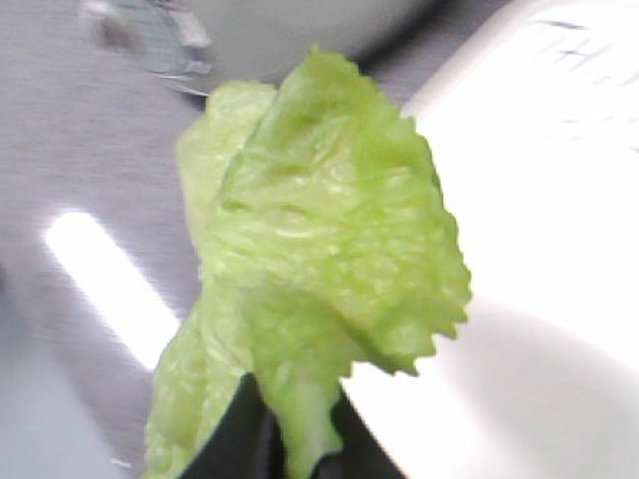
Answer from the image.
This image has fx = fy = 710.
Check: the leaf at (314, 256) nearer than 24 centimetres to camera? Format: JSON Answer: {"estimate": true}
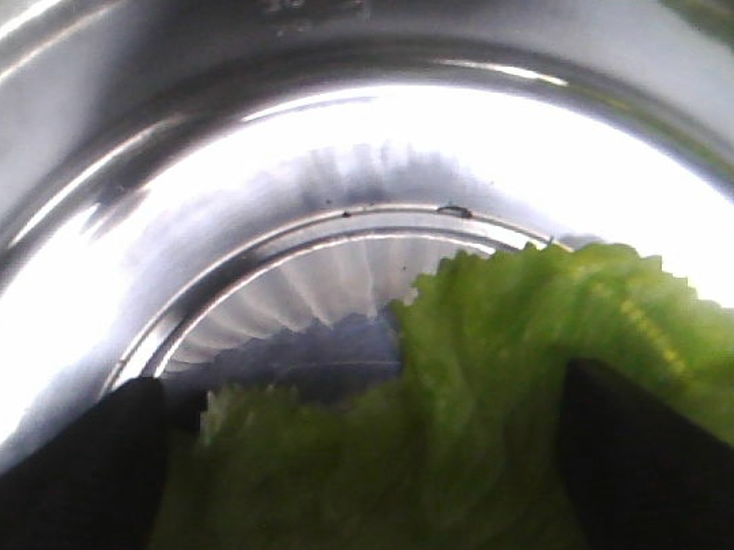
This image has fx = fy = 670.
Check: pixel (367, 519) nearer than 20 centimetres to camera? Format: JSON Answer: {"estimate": true}
